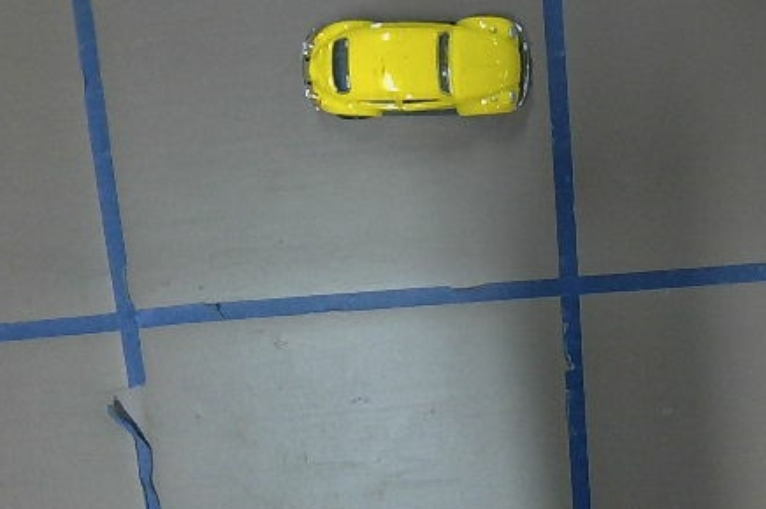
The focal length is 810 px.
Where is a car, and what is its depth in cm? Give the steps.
Position in the image: (415, 69)
Opposite edges: (305, 72), (530, 64)
Apparent span = sqrt((530 - 305)^2 + (72 - 64)^2) = 225 px
Actual span ≈ 11.3 cm
Distance = focal length * actual span / apparent span = 810 * 11.3 / 225 = 40.7 cm
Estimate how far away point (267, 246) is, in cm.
44.1
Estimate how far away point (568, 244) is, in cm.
43.9
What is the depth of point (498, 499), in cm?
46.0
